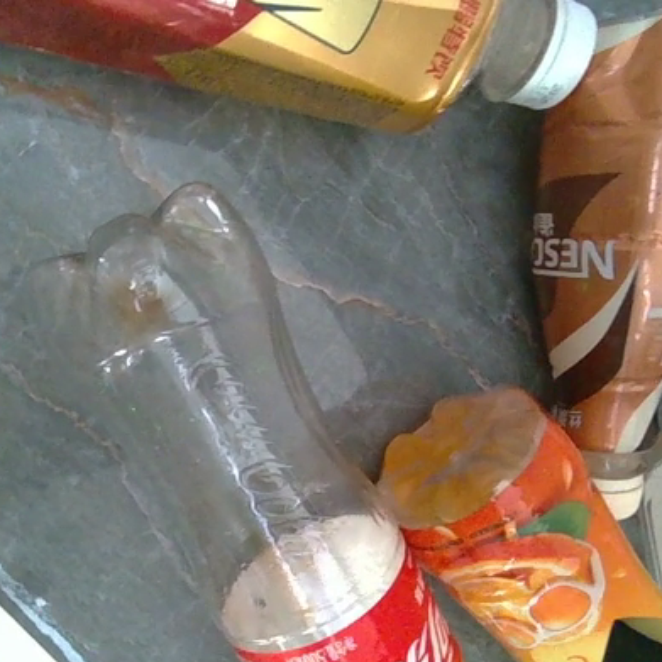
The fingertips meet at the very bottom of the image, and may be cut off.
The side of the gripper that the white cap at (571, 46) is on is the right.
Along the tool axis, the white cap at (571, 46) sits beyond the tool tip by 146 mm.
